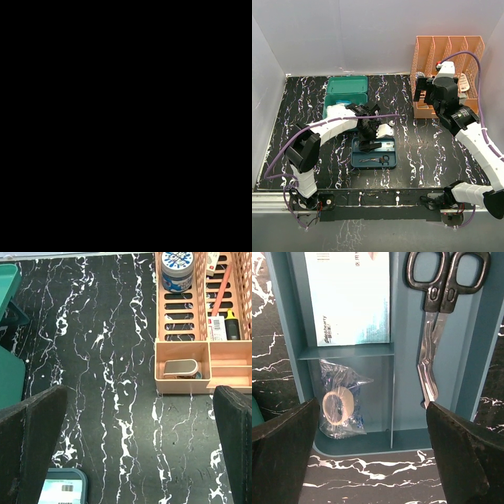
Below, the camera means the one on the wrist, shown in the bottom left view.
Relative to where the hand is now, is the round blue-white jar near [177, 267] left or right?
Right
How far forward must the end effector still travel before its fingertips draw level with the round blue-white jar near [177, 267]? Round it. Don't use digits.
Thirteen inches
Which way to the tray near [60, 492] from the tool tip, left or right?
Left
